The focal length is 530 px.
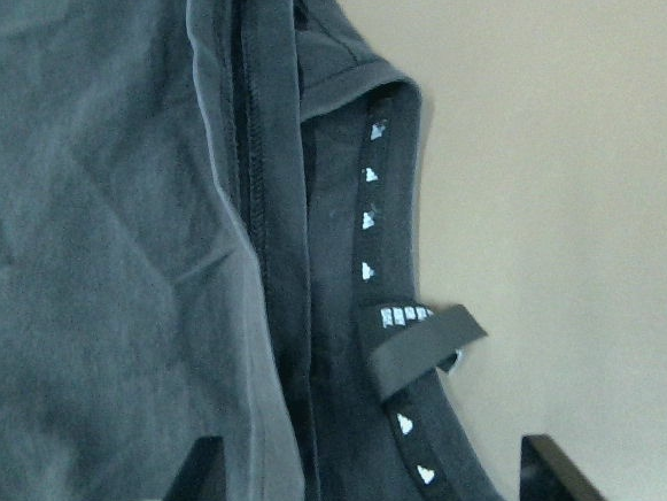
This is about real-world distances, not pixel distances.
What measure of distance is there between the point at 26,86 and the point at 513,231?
0.241 meters

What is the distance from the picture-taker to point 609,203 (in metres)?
0.236

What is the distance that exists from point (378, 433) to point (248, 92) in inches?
6.61

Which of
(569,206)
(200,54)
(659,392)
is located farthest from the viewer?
(200,54)

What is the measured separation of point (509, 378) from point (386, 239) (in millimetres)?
76

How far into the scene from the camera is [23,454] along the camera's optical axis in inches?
8.53

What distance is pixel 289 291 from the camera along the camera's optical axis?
22.7 cm

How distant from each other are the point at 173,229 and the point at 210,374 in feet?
0.221

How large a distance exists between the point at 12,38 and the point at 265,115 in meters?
0.139

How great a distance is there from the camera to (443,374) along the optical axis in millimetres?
208

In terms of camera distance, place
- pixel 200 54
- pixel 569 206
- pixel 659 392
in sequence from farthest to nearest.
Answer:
pixel 200 54 > pixel 569 206 > pixel 659 392

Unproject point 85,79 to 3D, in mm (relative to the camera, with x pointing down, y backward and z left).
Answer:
(-84, -261, 122)

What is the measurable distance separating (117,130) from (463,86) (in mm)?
168

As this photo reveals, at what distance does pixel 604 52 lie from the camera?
0.268 m

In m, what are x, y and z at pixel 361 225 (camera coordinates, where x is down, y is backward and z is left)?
(-0.011, -0.238, -0.012)

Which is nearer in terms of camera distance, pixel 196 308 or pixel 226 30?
pixel 196 308

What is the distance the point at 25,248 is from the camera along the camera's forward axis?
0.249 m

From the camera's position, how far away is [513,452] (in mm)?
199

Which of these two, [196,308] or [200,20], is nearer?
[196,308]

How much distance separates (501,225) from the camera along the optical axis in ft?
0.752

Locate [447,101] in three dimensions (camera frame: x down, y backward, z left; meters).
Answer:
(-0.072, -0.260, -0.055)

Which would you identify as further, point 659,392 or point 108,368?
point 108,368

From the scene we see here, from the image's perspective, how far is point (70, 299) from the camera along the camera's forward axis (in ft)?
0.813
